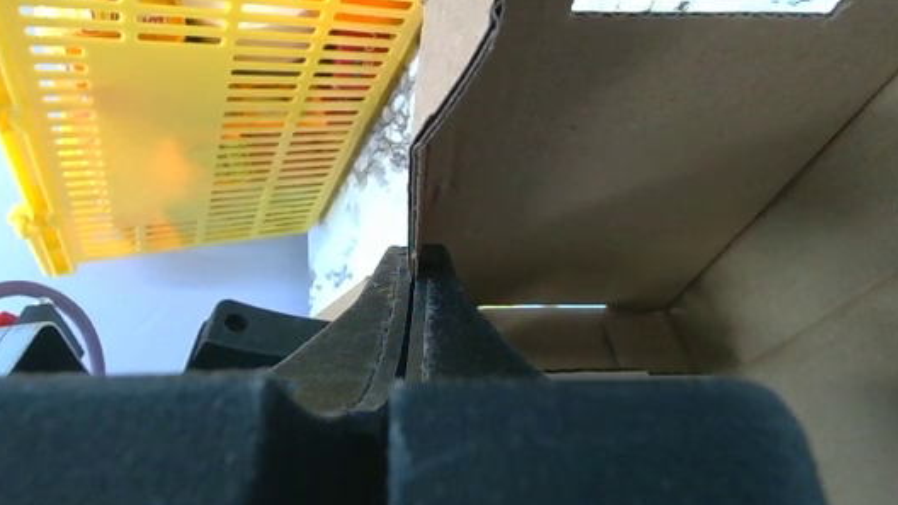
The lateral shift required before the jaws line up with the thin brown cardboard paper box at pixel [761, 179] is 8cm to the right.
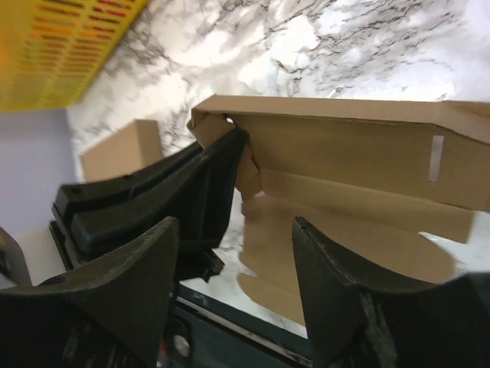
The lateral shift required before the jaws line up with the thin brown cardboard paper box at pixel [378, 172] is 9cm to the right.
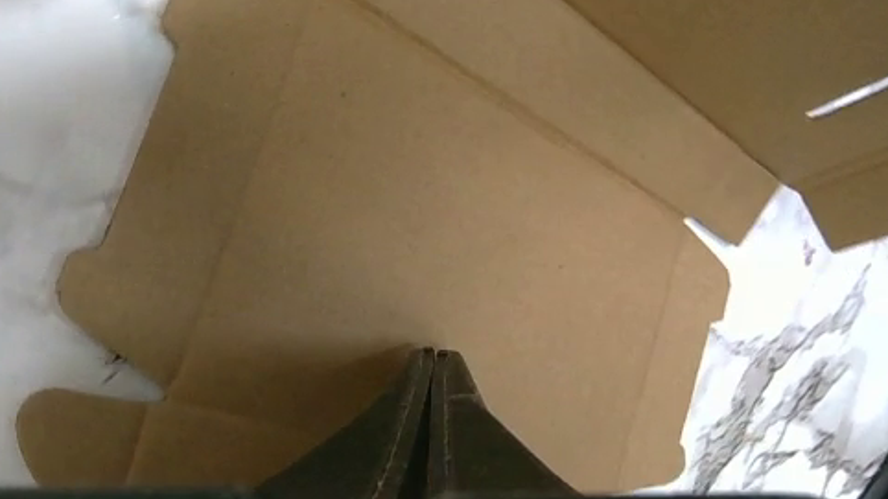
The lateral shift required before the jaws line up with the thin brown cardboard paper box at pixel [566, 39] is 3cm to the right.
